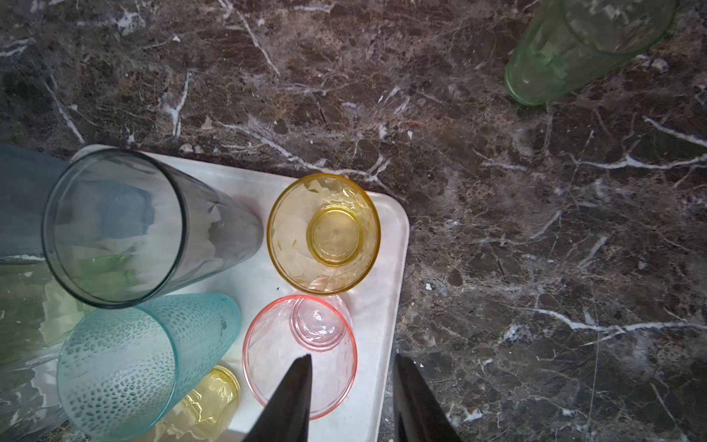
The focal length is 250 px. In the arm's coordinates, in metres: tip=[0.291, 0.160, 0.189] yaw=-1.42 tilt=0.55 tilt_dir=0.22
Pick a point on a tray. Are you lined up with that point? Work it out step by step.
Tray: at (251, 281)
Where the gripper would land: (358, 291)
Offset right in the image ≈ -0.119 m
Offset up in the image ≈ 0.009 m
Image right, in the arm's axes = (cos(yaw), sin(yaw)) = (cos(-1.42), sin(-1.42)) = (0.150, -0.989)
Image up, in the arm's axes = (-sin(yaw), cos(yaw)) = (0.989, 0.150)
Move = offset right × image right + offset up × image up = -0.119 × (0.150, -0.989) + 0.009 × (0.989, 0.150) = (-0.009, 0.119) m
New position = tip + move = (0.291, 0.160) + (-0.009, 0.119) = (0.282, 0.279) m
Distance to move = √((-0.009)² + 0.119²) = 0.119 m
Lined up (within 0.02 m)? 0.119 ≥ 0.02, so no
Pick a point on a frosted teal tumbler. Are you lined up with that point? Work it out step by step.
Frosted teal tumbler: at (141, 353)
Where the gripper would land: (358, 291)
Offset right in the image ≈ -0.183 m
Offset up in the image ≈ -0.040 m
Image right, in the arm's axes = (cos(yaw), sin(yaw)) = (cos(-1.42), sin(-1.42)) = (0.150, -0.989)
Image up, in the arm's axes = (-sin(yaw), cos(yaw)) = (0.989, 0.150)
Move = offset right × image right + offset up × image up = -0.183 × (0.150, -0.989) + (-0.040) × (0.989, 0.150) = (-0.067, 0.175) m
New position = tip + move = (0.291, 0.160) + (-0.067, 0.175) = (0.224, 0.335) m
Distance to move = √((-0.067)² + 0.175²) = 0.187 m
Lined up (within 0.02 m)? 0.187 ≥ 0.02, so no
